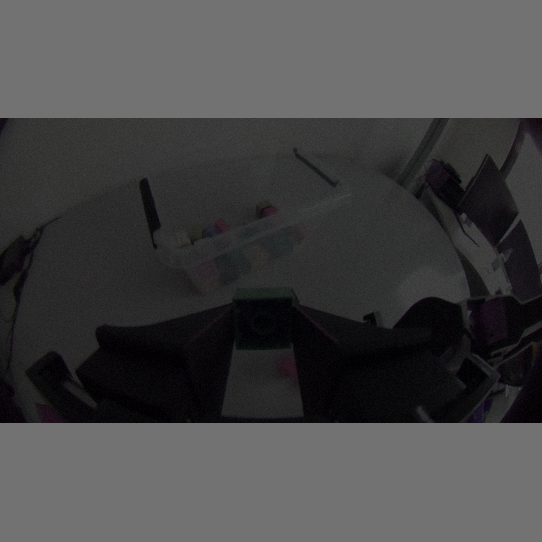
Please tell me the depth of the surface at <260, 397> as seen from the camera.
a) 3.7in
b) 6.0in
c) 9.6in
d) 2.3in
c
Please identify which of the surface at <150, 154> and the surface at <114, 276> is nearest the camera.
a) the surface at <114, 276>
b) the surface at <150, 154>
a
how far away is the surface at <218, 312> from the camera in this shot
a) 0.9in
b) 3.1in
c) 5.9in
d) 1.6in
b
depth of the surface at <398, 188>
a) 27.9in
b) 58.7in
a
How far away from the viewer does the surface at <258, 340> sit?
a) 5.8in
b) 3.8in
b
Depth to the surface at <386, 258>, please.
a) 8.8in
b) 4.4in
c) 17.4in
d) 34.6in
c
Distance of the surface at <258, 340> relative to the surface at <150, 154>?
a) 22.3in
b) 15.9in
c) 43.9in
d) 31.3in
a
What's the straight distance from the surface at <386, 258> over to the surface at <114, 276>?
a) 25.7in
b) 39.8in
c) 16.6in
a
